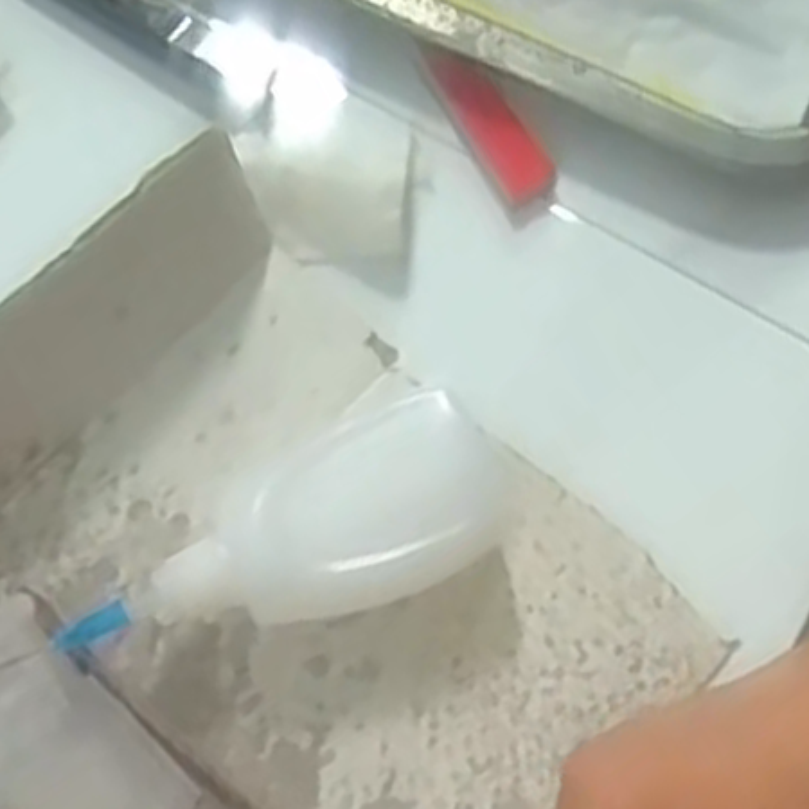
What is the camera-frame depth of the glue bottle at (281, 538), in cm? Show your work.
Edges: (55, 641), (502, 472)
True size parallel to the image plane: about 11.0 cm
Apparent size = sqrt((502 - 55)^2 + (641 - 472)^2) = 478 px
Focal length: about 1370 px
Distance = focal length * true size / apparent size = 1370 * 11.0 / 478 = 31.5 cm
